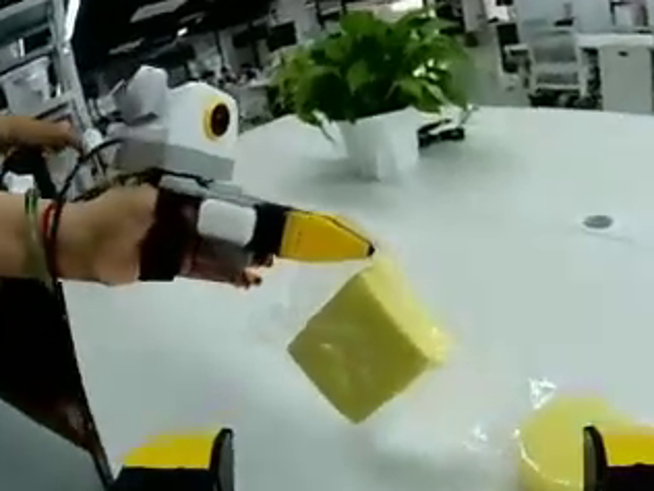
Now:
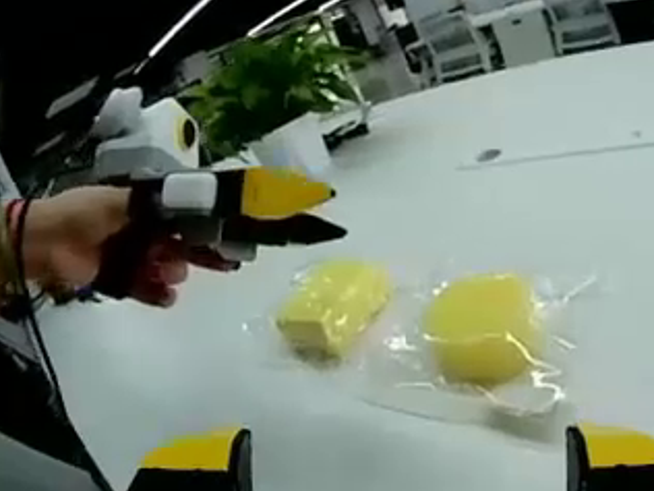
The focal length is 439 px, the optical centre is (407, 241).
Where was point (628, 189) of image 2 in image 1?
out of view
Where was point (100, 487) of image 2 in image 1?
[98, 470]
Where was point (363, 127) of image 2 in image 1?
[459, 132]
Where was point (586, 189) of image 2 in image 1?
out of view
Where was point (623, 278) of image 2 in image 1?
out of view
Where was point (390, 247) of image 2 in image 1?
[476, 303]
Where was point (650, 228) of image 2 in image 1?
out of view
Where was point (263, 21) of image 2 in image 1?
out of view
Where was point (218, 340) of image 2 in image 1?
[263, 348]
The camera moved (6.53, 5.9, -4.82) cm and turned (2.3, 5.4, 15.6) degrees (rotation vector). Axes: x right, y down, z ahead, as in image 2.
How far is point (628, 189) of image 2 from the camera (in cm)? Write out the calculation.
Match in image 1: out of view, so can't triangulate
Depth ≈ 39.4 cm
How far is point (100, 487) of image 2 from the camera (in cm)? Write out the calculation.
Match in image 1: (98, 470)
Lens distortion: too large to triangulate
Depth ≈ 30.9 cm
